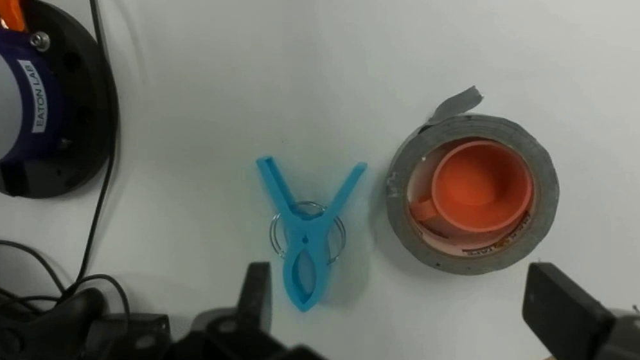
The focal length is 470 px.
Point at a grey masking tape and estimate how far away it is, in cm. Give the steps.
Pixel: (452, 125)
Opposite edges: (414, 256), (526, 131)
Size in the image = √((526 − 414)² + (256 − 131)²) = 168 px
True size ≈ 10.0 cm
Distance = focal length × true size / size in the image = 470 × 10.0 / 168 = 28.0 cm
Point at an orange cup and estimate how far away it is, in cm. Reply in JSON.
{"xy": [478, 198], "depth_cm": 32.9}
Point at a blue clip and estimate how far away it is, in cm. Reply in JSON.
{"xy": [306, 227], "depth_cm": 34.7}
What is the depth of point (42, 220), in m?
0.419
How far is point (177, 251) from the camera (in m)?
0.399
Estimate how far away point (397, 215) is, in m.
0.305
